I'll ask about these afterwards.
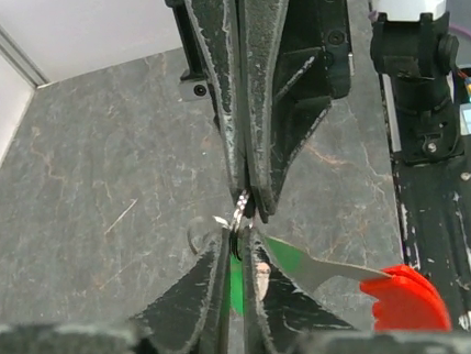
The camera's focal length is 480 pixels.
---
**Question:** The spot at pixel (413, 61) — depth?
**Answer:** The camera is 51.2 cm from the spot at pixel (413, 61).

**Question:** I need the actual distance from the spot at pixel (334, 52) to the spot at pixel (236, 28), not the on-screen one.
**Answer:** Roughly 5.6 cm in a straight line.

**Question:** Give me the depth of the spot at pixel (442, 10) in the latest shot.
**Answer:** The camera is 49.3 cm from the spot at pixel (442, 10) in the latest shot.

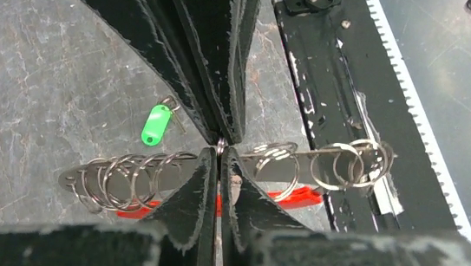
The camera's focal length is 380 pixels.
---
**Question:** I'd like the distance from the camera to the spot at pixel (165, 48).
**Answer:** Somewhere near 10.1 cm.

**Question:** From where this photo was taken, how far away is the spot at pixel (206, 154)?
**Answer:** About 13.9 cm from the camera.

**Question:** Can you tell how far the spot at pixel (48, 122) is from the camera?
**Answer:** 43.5 cm, roughly.

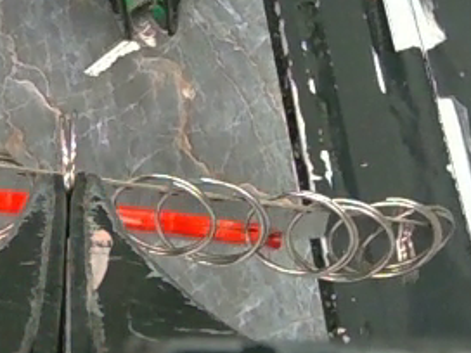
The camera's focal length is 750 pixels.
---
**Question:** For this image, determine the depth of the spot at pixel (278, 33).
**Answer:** Close to 36.5 cm.

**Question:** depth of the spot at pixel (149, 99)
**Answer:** 36.7 cm from the camera.

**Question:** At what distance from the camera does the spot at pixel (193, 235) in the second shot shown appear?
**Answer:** Roughly 7.1 cm.

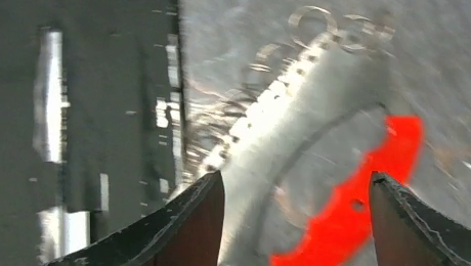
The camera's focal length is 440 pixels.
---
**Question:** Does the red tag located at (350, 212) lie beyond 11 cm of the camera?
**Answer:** yes

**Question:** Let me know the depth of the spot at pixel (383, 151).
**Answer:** The depth is 23.0 cm.

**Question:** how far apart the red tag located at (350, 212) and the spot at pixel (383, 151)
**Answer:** Roughly 3.8 cm.

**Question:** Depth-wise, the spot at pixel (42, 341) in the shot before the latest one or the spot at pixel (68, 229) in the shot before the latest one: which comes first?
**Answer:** The spot at pixel (42, 341) in the shot before the latest one sits closer.

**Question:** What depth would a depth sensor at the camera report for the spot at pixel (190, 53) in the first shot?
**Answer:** 21.3 cm, roughly.

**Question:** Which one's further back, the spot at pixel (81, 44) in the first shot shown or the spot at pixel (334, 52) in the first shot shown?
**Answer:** The spot at pixel (81, 44) in the first shot shown is further.

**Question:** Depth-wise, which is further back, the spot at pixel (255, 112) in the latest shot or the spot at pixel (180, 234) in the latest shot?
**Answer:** The spot at pixel (255, 112) in the latest shot, I'd say.

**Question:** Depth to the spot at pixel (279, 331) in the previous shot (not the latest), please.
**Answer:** Estimated at 34.5 cm.

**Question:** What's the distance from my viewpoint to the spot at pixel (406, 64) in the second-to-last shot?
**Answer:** 35.5 cm.

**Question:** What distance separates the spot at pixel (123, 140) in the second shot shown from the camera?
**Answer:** It's 42.3 cm away.

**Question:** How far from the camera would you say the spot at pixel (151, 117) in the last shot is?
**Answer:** The depth is 24.1 cm.

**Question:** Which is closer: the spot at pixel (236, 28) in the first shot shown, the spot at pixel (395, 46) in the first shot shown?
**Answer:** The spot at pixel (236, 28) in the first shot shown is closer to the camera.

